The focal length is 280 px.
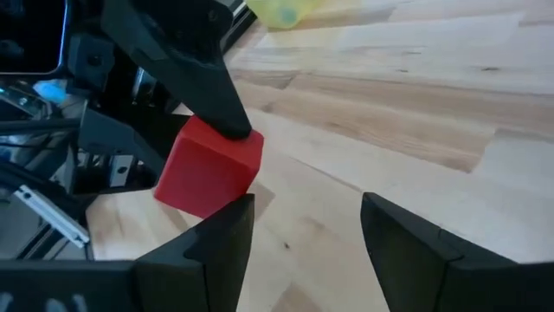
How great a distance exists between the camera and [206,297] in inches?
2.46

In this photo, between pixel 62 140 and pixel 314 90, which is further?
pixel 62 140

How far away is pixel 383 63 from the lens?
0.352m

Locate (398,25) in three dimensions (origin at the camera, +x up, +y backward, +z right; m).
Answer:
(0.180, -0.382, 0.160)

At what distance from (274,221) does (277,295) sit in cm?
7.4

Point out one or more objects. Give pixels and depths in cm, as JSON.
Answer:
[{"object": "block", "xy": [209, 166], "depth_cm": 9.9}]

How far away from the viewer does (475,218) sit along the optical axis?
0.634 ft

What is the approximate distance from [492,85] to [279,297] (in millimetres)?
261

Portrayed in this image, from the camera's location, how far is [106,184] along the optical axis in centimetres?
16.6

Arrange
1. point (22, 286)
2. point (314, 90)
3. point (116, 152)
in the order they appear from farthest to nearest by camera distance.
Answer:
point (314, 90), point (116, 152), point (22, 286)

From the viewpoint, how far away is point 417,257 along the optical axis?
2.73 inches

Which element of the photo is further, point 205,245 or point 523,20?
point 523,20

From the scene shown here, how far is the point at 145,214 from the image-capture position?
45.9 cm

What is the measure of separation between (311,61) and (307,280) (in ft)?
1.113

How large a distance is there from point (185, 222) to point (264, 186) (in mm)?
130

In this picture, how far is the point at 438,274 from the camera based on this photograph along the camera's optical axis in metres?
0.062

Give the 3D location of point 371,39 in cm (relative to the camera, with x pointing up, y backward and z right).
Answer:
(16.8, -39.8, 12.8)

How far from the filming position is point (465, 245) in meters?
0.065
